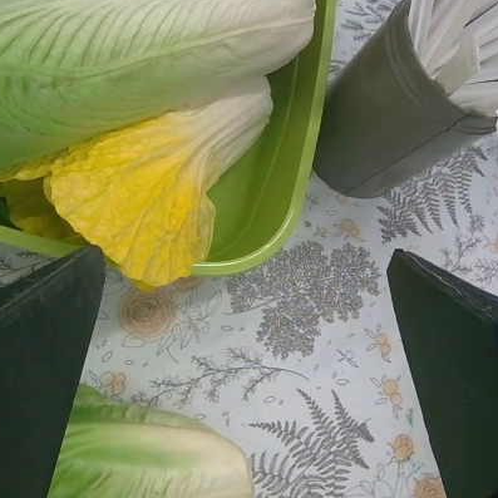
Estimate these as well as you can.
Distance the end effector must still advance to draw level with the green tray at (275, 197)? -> 139 mm
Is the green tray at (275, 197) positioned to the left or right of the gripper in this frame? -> Right
